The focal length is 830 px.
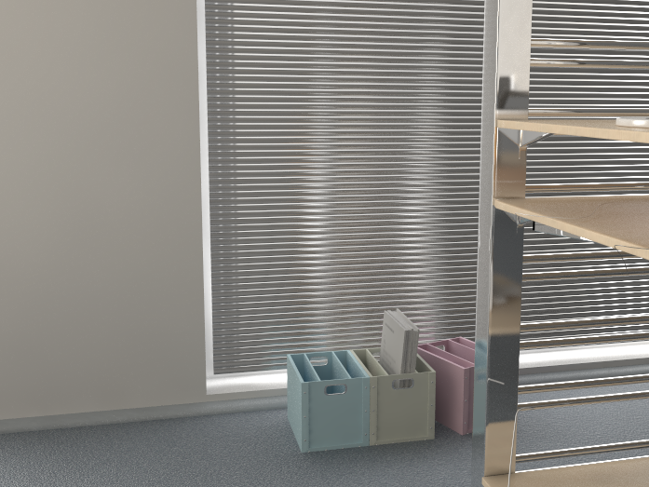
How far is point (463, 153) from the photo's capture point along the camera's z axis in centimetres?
258

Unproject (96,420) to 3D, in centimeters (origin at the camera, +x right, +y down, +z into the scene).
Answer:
(-65, 50, 241)

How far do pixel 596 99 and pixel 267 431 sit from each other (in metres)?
1.48

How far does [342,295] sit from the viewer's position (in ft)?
8.49

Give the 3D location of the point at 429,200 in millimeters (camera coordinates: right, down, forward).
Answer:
(333, -136, 2594)

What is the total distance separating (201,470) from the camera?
2108 mm

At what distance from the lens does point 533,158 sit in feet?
8.64

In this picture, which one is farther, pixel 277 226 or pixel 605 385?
pixel 277 226

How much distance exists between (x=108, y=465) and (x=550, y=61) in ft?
4.79

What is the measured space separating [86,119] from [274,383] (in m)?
0.96

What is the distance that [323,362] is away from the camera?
2616mm

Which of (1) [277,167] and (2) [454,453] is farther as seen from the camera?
(1) [277,167]

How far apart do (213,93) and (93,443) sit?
3.36 ft

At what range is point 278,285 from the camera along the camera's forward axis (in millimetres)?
2542

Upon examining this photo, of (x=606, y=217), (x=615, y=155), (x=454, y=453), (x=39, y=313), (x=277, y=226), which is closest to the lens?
(x=606, y=217)

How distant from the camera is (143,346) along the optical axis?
242cm

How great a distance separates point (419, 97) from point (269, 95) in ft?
1.52

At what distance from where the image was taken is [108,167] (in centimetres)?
232

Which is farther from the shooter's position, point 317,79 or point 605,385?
point 317,79

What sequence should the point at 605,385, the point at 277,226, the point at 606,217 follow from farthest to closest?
the point at 277,226 → the point at 605,385 → the point at 606,217

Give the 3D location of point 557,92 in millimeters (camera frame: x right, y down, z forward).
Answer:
(752, -488, 2617)

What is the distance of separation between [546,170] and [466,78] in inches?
16.1

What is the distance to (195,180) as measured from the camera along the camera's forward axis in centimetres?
237
